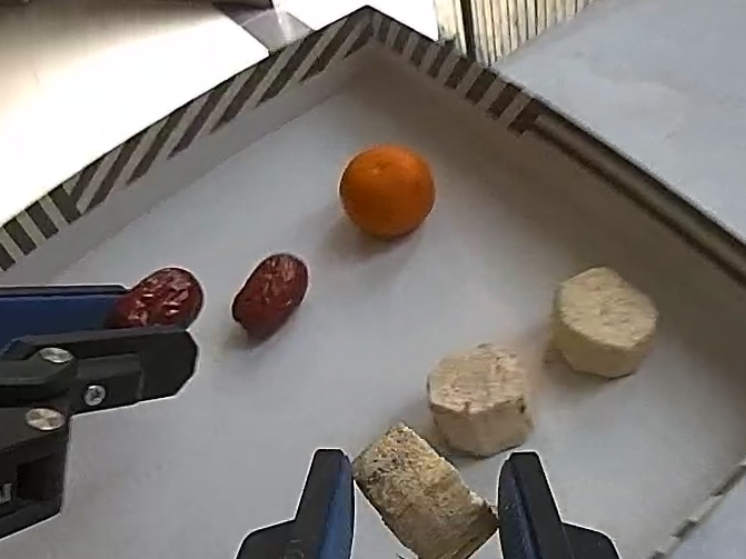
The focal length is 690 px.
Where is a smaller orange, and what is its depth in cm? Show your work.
Position in the image: (385, 186)
Opposite edges: (339, 191), (434, 191)
Size in the image = 434 - 339 = 95 px
Physical size ~ 3.1 cm
Depth = focal length * physical size / size in the image = 690 * 3.1 / 95 = 22.5 cm
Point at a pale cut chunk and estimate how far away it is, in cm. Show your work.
Position in the image: (607, 320)
Opposite edges: (603, 376), (607, 268)
Size in the image = sqrt((607 - 603)**2 + (376 - 268)**2) = 108 px
Physical size ~ 3.2 cm
Depth = focal length * physical size / size in the image = 690 * 3.2 / 108 = 20.4 cm
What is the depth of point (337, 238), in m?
0.24
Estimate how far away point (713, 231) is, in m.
0.18
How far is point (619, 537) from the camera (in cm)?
16.8
